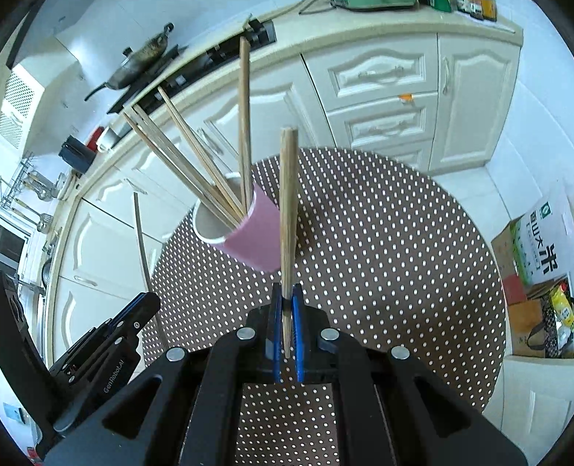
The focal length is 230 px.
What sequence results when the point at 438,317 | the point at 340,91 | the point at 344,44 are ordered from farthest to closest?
the point at 340,91 → the point at 344,44 → the point at 438,317

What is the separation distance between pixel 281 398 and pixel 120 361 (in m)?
0.199

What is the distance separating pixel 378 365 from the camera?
64 mm

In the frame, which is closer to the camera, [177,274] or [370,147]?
[177,274]

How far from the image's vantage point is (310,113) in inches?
24.46

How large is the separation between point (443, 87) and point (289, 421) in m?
0.896

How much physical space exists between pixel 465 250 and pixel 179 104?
731 millimetres

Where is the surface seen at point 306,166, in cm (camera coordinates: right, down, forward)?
(3.0, -10.3, 34.1)

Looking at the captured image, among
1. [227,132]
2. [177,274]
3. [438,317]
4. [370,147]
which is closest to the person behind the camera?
[438,317]

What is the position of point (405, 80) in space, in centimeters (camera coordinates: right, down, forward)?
(35.1, -45.3, 48.9)

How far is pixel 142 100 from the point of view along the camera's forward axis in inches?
24.90

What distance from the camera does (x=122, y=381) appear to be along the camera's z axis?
0.079m

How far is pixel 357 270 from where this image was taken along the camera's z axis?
250mm

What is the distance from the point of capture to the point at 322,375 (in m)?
0.063

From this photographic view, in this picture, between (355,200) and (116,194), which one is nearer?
(355,200)

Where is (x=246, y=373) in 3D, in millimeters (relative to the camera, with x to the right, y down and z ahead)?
(-13, 46, 63)

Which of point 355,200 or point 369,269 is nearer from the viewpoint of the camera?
point 369,269

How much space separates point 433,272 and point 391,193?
0.376 ft

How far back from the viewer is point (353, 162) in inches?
12.23

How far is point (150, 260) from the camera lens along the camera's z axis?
1.240 metres

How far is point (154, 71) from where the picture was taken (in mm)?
528

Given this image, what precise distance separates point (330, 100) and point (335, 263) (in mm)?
537

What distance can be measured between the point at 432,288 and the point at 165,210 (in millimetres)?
1147
